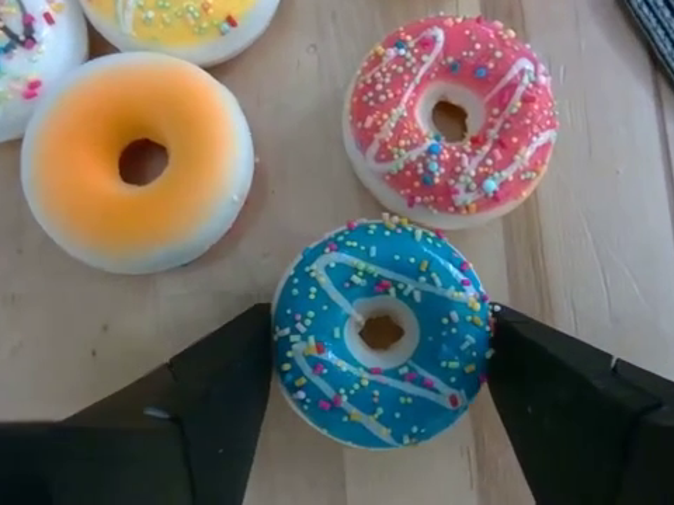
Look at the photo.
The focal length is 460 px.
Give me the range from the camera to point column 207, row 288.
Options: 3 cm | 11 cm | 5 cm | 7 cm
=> 11 cm
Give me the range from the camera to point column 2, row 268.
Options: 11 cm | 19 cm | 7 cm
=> 11 cm
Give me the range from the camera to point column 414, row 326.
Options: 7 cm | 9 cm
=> 9 cm
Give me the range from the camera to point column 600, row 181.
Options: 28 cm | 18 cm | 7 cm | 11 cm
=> 11 cm
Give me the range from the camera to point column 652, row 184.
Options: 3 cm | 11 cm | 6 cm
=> 11 cm
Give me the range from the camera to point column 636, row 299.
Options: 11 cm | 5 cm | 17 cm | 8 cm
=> 11 cm
